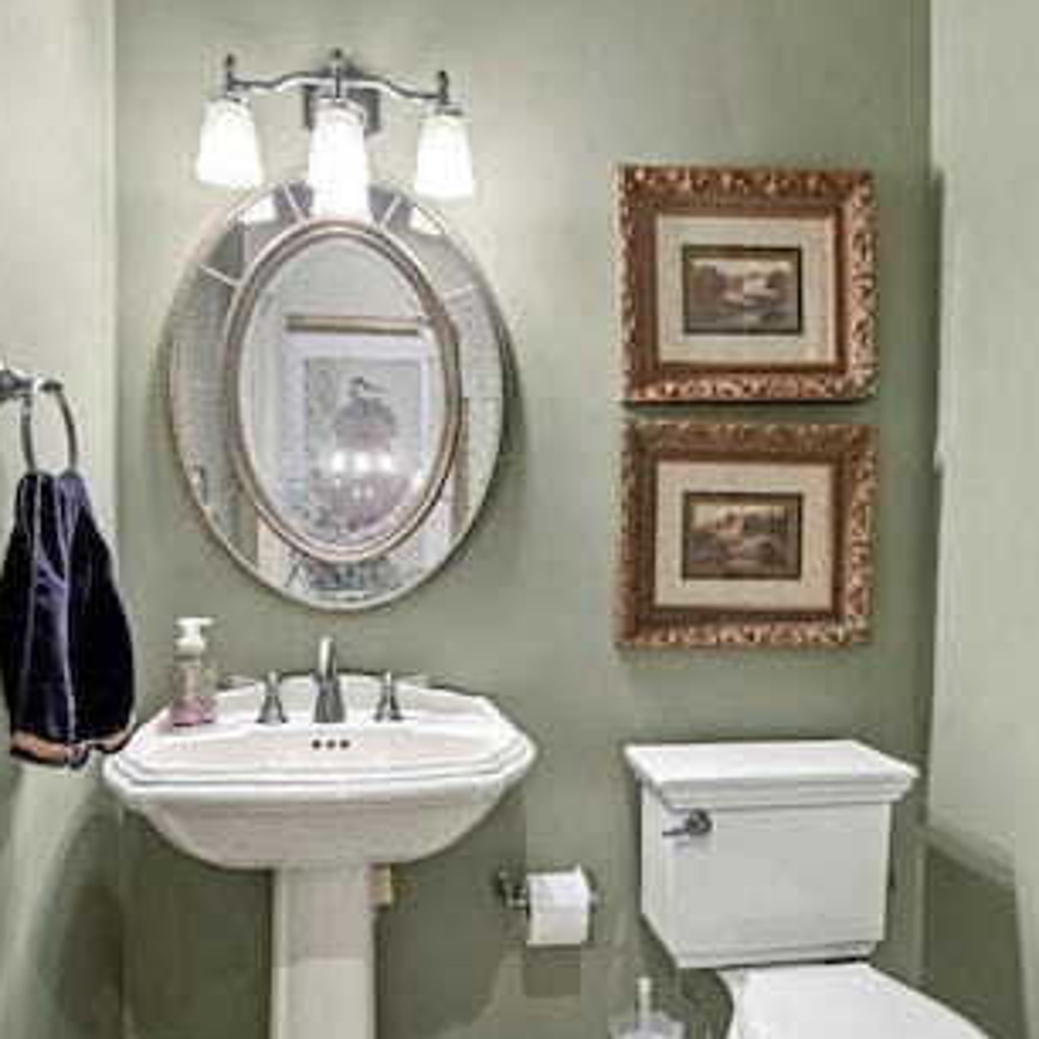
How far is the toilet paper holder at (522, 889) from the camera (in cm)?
182.6
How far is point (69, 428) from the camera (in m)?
1.168
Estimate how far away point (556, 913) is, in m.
1.726
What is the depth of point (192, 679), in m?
1.640
